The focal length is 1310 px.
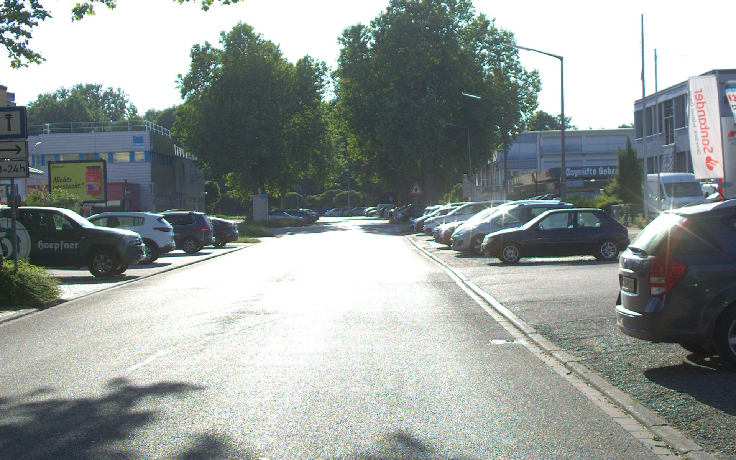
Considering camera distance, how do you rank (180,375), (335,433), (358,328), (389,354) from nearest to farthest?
(335,433)
(180,375)
(389,354)
(358,328)

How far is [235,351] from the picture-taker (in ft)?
49.1

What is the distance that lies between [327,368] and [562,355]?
2756mm

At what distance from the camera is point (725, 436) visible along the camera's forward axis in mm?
8820

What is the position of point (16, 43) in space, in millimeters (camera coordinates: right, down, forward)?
(-6549, -3395, 24625)

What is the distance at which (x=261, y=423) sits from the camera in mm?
9655

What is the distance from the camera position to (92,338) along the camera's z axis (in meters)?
17.1

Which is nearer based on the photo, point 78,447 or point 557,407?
point 78,447

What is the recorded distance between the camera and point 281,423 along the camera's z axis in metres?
9.70

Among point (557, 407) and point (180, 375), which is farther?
point (180, 375)

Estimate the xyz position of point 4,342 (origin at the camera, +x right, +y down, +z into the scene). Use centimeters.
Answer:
(-482, 155, 1755)

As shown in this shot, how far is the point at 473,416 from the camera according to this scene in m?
10.1

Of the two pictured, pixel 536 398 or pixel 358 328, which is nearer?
pixel 536 398

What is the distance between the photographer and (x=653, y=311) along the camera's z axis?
11.5 meters

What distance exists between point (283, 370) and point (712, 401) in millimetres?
4521

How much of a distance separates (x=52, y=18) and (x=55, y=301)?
5722 mm

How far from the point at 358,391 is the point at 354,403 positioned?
0.71 meters

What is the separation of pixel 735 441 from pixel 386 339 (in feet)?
26.7

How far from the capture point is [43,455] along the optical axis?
841 centimetres

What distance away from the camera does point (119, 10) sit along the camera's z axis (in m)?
31.1

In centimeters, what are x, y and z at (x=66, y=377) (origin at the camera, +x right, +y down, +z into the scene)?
(-295, 149, 1297)

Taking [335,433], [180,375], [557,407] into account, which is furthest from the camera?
[180,375]

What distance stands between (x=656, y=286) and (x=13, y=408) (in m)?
5.56
